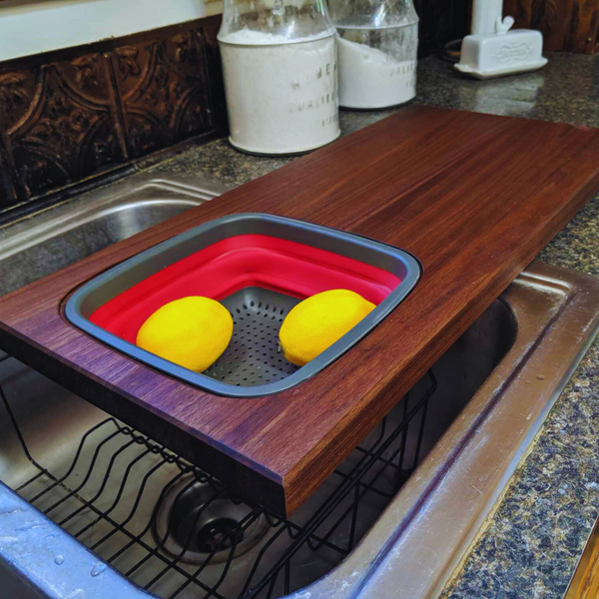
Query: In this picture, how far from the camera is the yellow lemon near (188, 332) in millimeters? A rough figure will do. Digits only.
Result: 751
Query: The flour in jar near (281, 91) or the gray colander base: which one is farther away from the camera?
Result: flour in jar
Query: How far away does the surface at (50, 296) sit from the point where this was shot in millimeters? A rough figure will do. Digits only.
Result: 771
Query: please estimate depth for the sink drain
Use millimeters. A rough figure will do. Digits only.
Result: 913
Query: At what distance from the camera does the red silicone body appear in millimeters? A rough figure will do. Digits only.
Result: 879
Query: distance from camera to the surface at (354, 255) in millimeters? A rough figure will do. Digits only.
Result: 821
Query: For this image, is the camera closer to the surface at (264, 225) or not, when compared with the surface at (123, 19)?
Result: yes
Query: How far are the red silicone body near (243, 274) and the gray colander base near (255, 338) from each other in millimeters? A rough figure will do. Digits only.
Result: 84
